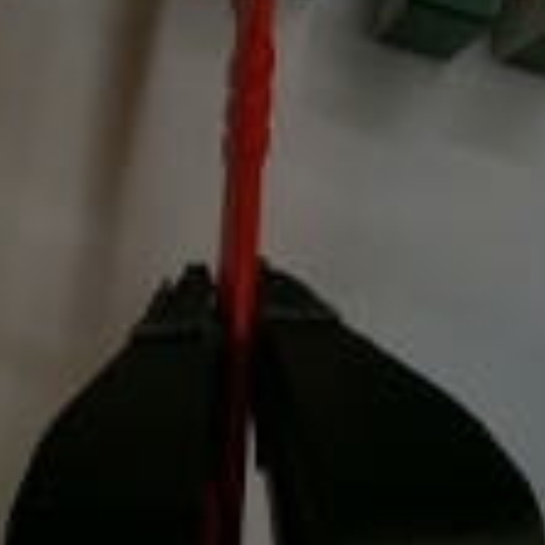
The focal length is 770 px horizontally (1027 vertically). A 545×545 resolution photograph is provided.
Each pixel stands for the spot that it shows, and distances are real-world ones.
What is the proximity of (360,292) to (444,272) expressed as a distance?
0.072 feet

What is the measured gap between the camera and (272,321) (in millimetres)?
111

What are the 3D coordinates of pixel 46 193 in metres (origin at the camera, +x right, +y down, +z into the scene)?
(-0.059, -0.015, 0.196)

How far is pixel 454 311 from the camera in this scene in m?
0.207

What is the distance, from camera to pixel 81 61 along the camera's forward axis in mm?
195

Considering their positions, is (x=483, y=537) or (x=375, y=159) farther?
(x=375, y=159)

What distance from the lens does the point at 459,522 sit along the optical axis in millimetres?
76

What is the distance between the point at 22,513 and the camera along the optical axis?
2.90 inches

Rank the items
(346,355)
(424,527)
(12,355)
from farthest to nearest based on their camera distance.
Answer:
(12,355)
(346,355)
(424,527)

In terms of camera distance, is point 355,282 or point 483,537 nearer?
point 483,537

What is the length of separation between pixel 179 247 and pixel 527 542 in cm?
13.5

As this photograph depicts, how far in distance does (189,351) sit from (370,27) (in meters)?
0.117

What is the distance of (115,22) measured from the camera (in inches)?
7.68

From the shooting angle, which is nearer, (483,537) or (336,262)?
(483,537)

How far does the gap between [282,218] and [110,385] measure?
0.110 metres

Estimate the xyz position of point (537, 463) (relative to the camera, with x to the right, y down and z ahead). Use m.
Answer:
(0.068, 0.037, 0.210)

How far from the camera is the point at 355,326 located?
0.205 metres

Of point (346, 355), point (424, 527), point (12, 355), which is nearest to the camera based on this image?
point (424, 527)

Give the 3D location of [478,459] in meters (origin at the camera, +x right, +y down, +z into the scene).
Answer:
(0.021, 0.014, 0.081)

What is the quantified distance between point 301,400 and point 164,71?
0.120 m

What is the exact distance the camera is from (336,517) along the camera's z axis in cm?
7.6

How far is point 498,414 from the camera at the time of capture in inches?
8.22

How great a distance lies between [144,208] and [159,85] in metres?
0.024
